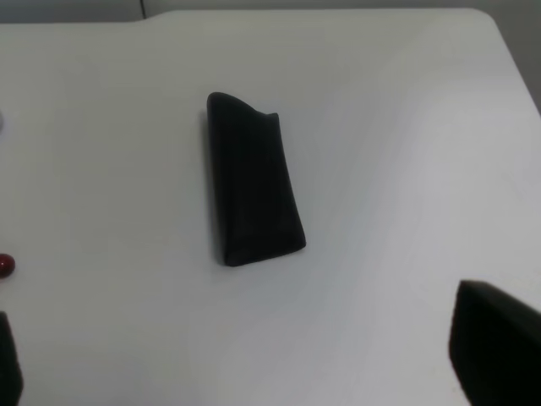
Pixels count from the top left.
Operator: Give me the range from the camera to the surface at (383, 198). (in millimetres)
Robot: 441 millimetres
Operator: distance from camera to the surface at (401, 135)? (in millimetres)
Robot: 481 millimetres
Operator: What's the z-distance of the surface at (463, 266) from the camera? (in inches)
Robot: 16.0 inches
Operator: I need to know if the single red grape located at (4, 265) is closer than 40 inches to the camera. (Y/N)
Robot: Y
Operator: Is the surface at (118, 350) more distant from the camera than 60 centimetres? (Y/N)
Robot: N
